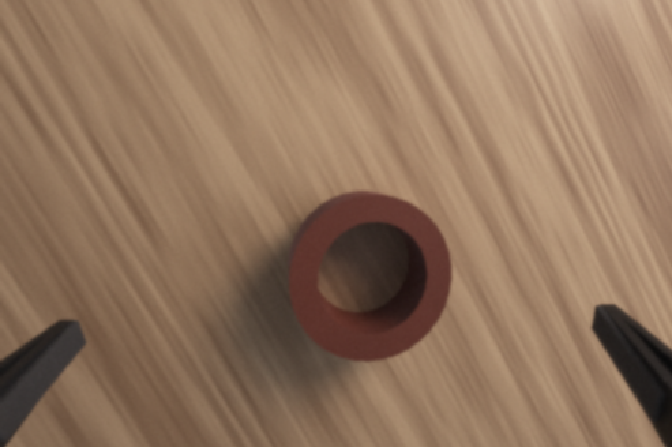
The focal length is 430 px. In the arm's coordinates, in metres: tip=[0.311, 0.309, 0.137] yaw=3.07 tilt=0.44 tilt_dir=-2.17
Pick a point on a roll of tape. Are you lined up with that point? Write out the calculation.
Roll of tape: pixel (390, 318)
Where the gripper would land: (318, 270)
Offset right in the image ≈ 0.021 m
Offset up in the image ≈ -0.014 m
Image right, in the arm's axes = (cos(yaw), sin(yaw)) = (cos(3.07), sin(3.07)) = (-0.997, 0.072)
Image up, in the arm's axes = (-sin(yaw), cos(yaw)) = (-0.072, -0.997)
Move = offset right * image right + offset up * image up = 0.021 * (-0.997, 0.072) + (-0.014) * (-0.072, -0.997) = (-0.020, 0.015) m
Goal = tip + move = (0.311, 0.309) + (-0.020, 0.015) = (0.291, 0.324) m
Length of the move = sqrt((-0.020)^2 + 0.015^2) = 0.025 m
Lined up (within 0.02 m)? 0.025 >= 0.02, so no
